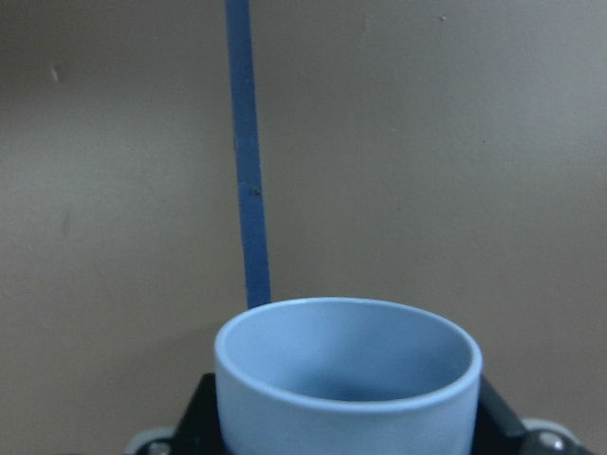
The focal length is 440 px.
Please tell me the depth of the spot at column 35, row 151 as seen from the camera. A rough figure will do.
18 centimeters

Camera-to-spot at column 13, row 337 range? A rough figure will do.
17 centimeters

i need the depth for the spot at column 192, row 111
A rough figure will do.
18 centimeters

